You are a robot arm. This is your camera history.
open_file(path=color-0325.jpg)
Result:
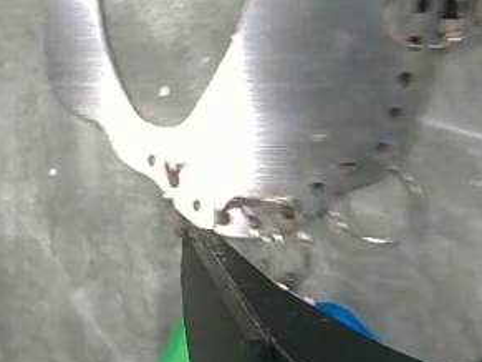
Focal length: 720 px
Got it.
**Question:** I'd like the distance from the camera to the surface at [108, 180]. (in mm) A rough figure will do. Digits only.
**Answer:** 219

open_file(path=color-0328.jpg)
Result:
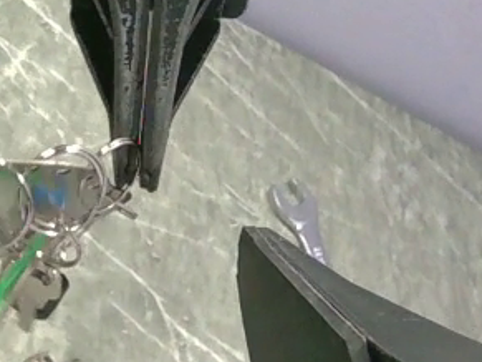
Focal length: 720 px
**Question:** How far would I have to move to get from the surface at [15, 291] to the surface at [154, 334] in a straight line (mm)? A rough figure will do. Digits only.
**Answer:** 103

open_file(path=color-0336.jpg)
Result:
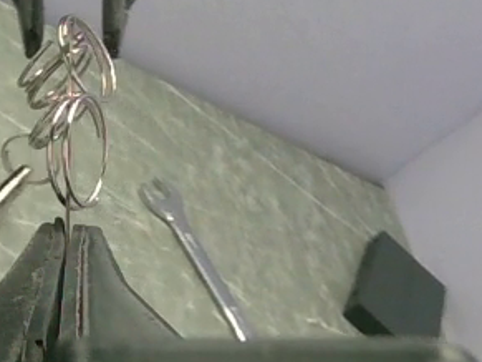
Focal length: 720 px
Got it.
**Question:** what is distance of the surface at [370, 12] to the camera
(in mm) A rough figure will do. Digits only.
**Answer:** 848

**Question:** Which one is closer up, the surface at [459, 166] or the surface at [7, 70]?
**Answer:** surface at [7, 70]

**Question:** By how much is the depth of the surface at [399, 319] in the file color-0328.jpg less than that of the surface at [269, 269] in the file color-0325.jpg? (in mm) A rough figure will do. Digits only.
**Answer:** 109

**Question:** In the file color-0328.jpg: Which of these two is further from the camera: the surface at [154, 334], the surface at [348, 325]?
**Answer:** surface at [154, 334]

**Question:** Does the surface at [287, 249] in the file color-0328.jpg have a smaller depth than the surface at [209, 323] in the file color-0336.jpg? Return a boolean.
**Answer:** true

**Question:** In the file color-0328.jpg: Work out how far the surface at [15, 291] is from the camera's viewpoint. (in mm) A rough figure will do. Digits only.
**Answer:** 455

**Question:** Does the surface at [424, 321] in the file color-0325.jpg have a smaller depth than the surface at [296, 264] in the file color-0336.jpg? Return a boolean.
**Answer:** true

